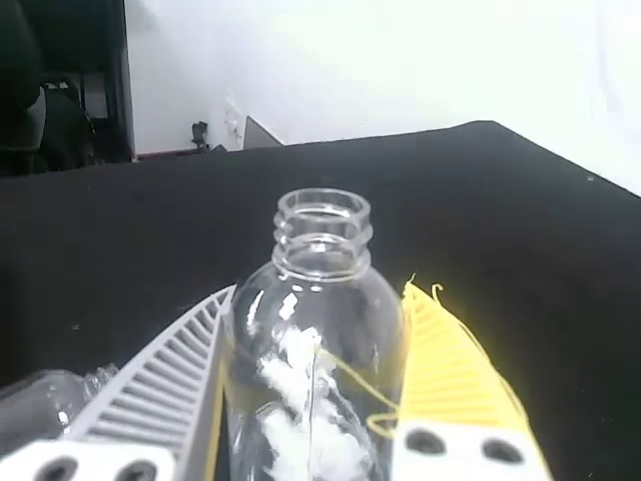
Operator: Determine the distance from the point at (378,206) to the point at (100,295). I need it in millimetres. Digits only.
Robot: 307
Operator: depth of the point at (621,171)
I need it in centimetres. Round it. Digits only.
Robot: 64
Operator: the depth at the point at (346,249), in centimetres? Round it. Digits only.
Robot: 10
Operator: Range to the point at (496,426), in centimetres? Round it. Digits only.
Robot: 8
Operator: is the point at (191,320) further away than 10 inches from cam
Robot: Nope.
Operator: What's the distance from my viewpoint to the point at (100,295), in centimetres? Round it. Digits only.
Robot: 34
